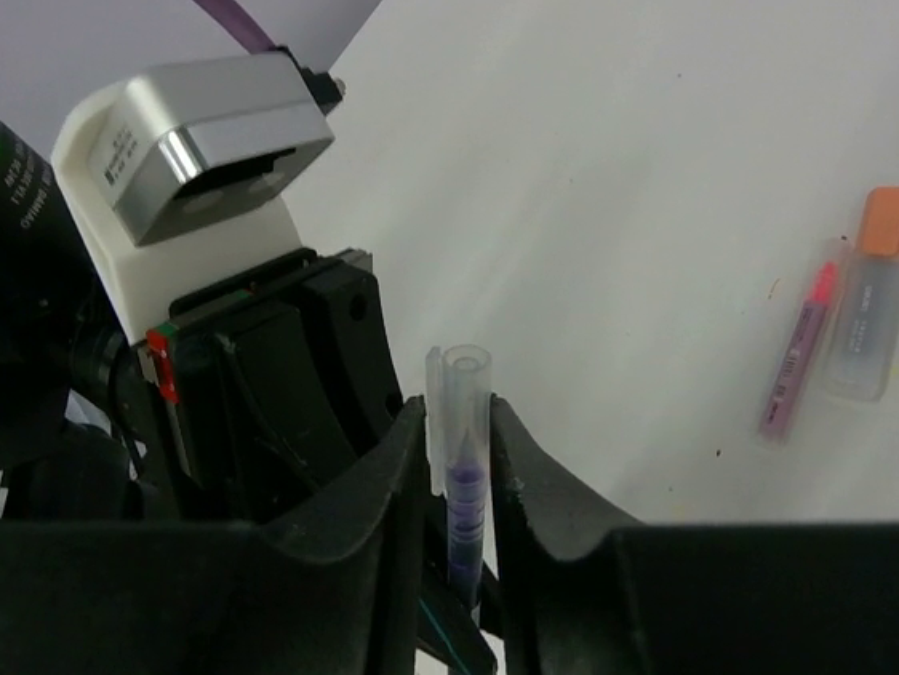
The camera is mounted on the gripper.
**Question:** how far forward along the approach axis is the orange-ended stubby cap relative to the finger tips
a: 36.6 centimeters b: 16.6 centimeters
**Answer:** b: 16.6 centimeters

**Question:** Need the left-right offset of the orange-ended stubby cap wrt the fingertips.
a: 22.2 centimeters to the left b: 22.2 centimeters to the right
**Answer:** b: 22.2 centimeters to the right

